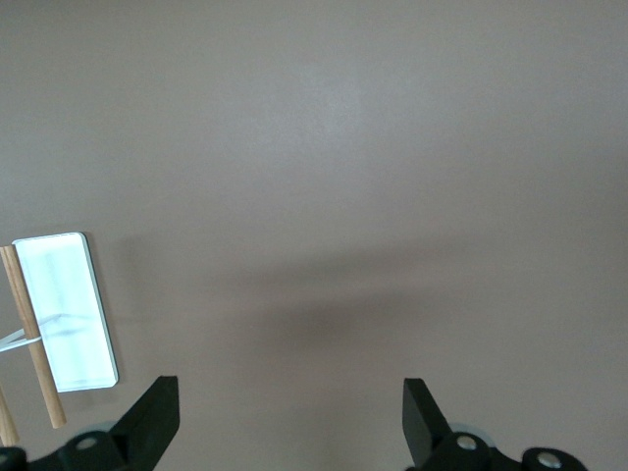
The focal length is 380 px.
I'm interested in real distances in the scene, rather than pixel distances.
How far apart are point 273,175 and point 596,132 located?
42.4 centimetres

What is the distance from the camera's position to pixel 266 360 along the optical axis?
564 mm

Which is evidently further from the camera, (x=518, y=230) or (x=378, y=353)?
(x=378, y=353)

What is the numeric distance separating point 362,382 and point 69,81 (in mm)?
587

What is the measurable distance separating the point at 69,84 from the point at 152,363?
412 millimetres

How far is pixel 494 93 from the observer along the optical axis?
484mm

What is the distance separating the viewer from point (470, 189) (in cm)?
50.7

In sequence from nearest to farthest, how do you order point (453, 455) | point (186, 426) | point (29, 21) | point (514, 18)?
point (453, 455), point (514, 18), point (29, 21), point (186, 426)

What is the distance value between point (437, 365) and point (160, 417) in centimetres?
49.3

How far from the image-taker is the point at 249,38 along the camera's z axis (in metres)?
0.488

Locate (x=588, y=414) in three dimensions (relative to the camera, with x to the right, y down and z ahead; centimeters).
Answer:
(39.8, 25.7, 55.3)

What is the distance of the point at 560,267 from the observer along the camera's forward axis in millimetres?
518

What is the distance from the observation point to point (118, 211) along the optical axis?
0.536 metres

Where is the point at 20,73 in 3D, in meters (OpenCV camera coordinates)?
(-0.401, -0.225, 0.510)

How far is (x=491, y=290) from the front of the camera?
20.83 inches

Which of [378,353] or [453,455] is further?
[378,353]

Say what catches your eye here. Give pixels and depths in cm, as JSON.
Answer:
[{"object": "rack", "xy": [61, 310], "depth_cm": 56.1}]

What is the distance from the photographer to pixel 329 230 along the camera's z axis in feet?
1.724
